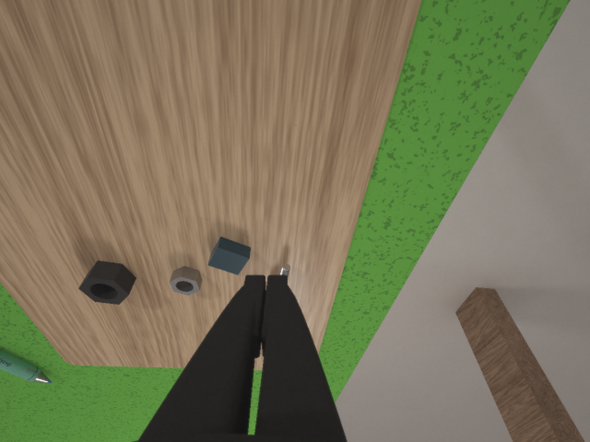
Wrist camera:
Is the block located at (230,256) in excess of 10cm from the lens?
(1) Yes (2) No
1
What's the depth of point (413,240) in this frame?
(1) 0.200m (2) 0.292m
2
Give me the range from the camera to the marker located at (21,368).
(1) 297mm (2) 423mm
2
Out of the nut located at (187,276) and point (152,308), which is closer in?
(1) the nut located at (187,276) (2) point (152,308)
1
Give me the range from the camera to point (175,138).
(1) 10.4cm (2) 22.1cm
2
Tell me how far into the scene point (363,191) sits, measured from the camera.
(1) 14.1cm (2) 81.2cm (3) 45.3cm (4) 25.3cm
4
